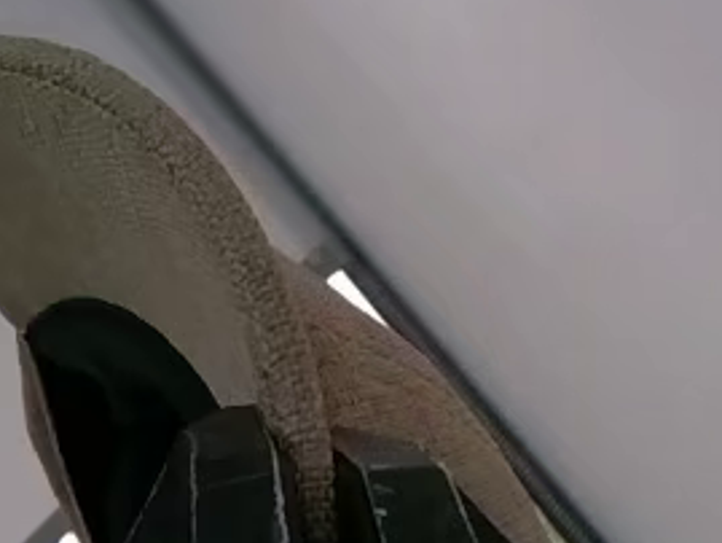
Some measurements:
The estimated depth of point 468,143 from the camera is 83 centimeters.
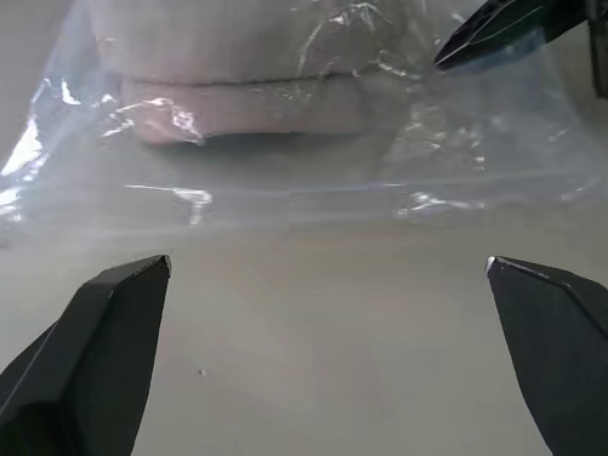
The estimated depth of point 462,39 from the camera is 25 centimeters.
